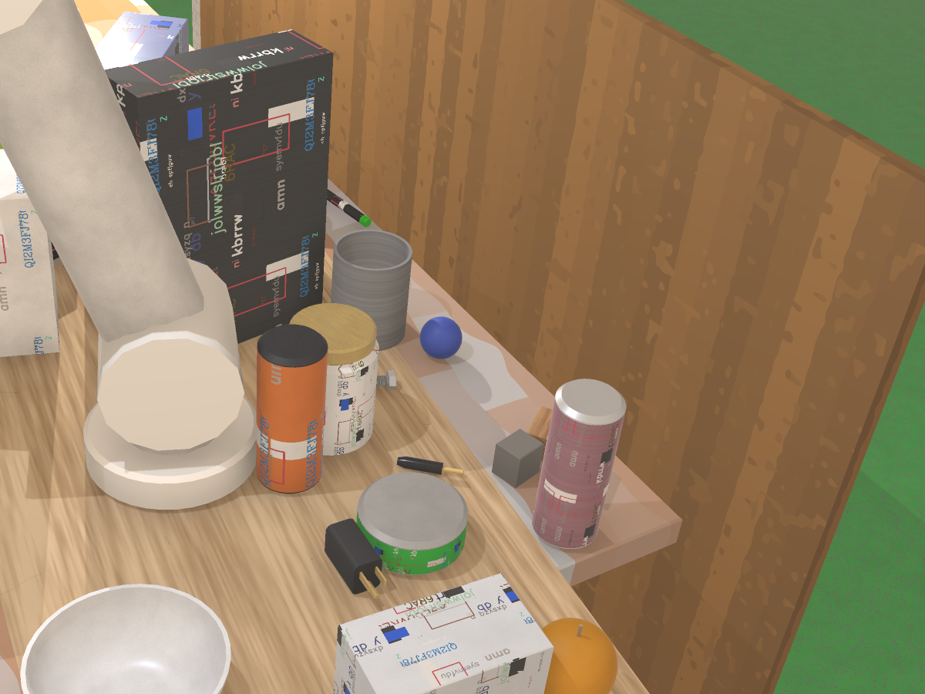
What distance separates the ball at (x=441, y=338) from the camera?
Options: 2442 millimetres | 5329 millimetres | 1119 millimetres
1119 millimetres
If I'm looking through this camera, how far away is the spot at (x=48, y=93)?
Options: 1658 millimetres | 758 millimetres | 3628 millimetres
758 millimetres
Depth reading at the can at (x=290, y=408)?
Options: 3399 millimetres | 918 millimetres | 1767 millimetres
918 millimetres
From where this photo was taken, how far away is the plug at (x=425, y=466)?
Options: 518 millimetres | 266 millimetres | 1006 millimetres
1006 millimetres
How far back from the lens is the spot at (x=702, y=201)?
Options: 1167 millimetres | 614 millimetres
1167 millimetres
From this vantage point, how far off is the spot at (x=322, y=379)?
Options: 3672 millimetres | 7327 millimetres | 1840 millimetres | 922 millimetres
922 millimetres
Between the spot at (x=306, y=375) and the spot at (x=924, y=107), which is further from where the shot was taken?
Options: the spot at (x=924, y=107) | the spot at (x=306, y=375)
the spot at (x=924, y=107)
